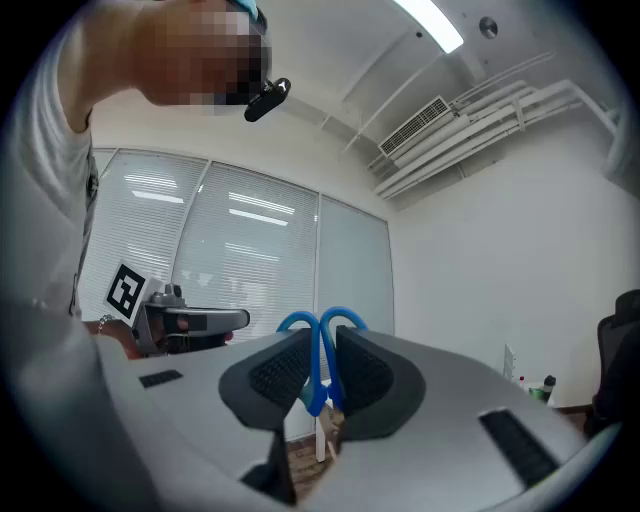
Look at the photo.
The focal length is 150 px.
| depth to the scissors at (294, 318) (cm) | 11 |
| deeper of the spot at pixel (347, 294) and the spot at pixel (320, 149) | spot at pixel (320, 149) |
| true distance the scissors at (294, 318) to the spot at pixel (443, 178) (cm) | 247 |
